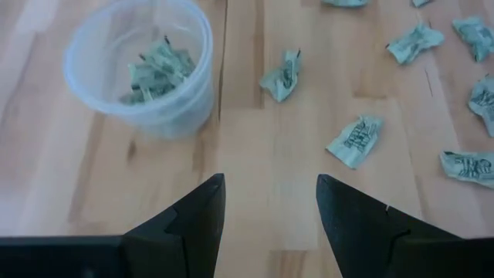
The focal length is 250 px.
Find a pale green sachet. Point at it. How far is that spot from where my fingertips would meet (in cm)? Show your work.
Where the fingertips would meet: at (272, 185), depth ≈ 11.0 cm
Pale green sachet: at (350, 147), depth ≈ 22.4 cm
Forward = object depth - fingertip depth = 22.4 - 11.0 = 11.4 cm
Right of the fingertips ≈ 8.1 cm
Down from the fingertips ≈ -1.4 cm
Distance = sqrt(forward^2 + right^2 + down^2) = sqrt(11.4^2 + 8.1^2 + (-1.4)^2) = 14.1 cm
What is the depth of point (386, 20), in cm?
27.8
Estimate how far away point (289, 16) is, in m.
0.29
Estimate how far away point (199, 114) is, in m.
0.21
